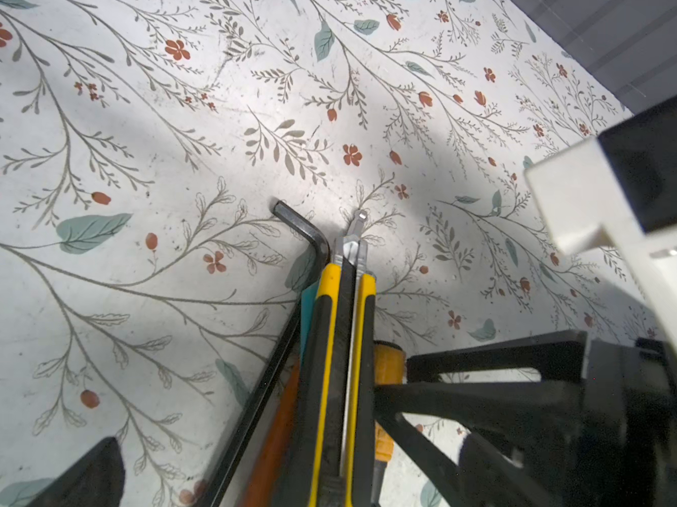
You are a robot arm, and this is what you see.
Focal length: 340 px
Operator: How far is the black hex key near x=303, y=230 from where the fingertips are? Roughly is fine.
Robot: 13 cm
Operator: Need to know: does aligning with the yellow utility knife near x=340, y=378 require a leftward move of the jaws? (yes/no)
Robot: no
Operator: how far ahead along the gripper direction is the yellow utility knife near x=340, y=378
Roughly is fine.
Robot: 5 cm
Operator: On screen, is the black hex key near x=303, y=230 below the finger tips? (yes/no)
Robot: no
